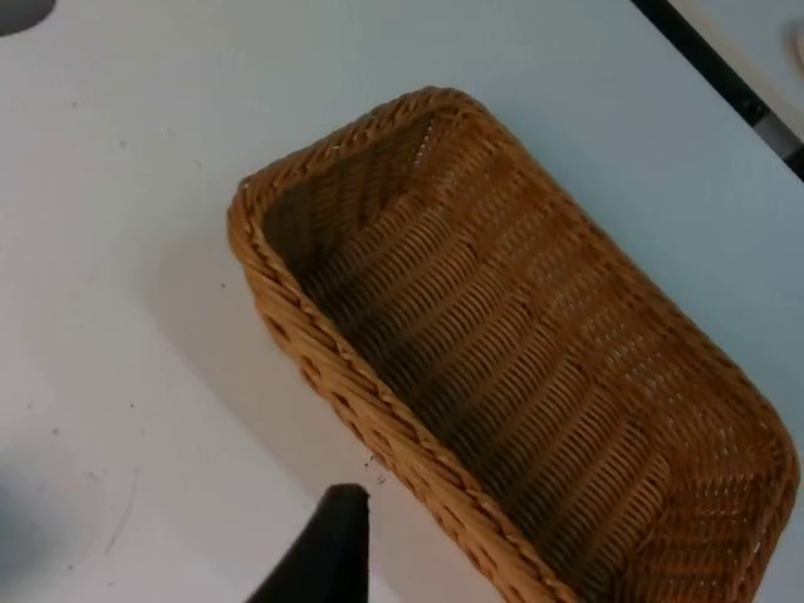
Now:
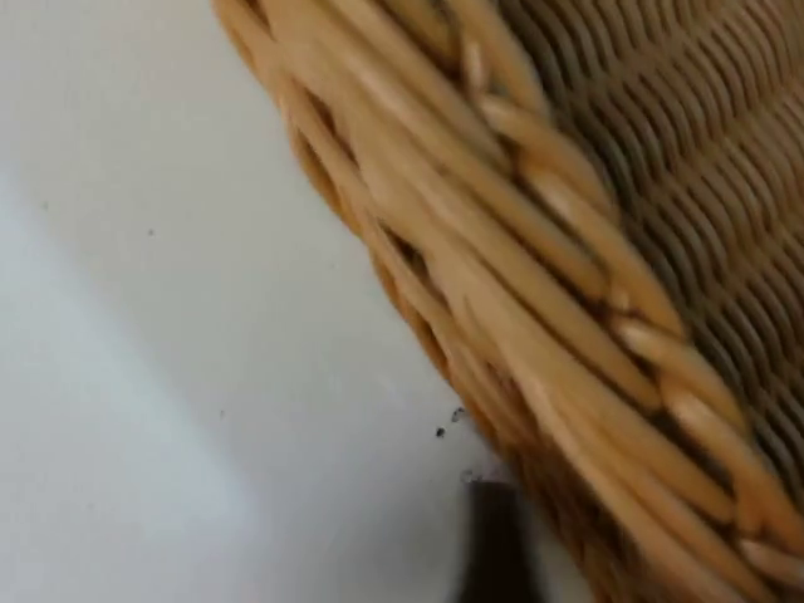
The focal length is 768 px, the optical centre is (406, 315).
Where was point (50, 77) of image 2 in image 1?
[226, 369]
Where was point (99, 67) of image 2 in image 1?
[240, 362]
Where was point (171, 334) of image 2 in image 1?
[276, 446]
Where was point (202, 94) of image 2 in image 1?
[274, 365]
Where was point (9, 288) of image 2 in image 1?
[225, 437]
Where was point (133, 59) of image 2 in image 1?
[250, 358]
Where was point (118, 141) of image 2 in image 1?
[250, 385]
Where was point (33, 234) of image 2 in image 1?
[229, 419]
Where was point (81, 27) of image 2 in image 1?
[233, 351]
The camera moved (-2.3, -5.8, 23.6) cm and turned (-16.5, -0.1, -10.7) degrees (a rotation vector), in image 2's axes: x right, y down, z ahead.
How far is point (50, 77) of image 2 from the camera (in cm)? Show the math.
Match in image 1: (226, 369)
Lens distortion: small
Without the rotation = (226, 369) rotated by (16.5, 0.1, 10.7) degrees = (236, 111)
Disparity in x = 236 − 50 = 186 px
Pixels from centre = 236 − 406 = -170 px
Depth = (focal length × move right − pixels from centre × move ahead) / disparity = (768 × (-2.3) − (-170) × 23.6) / 186 = (-1766.4 − (-4012)) / 186 = 2245.6 / 186 = 12.1 cm
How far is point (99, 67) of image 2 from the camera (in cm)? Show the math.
Match in image 1: (240, 362)
Lens distortion: small
Without the rotation = (240, 362) rotated by (16.5, 0.1, 10.7) degrees = (252, 106)
Disparity in x = 252 − 99 = 153 px
Pixels from centre = 252 − 406 = -154 px
Depth = (focal length × move right − pixels from centre × move ahead) / disparity = (768 × (-2.3) − (-154) × 23.6) / 153 = (-1766.4 − (-3634.4)) / 153 = 1868 / 153 = 12.2 cm
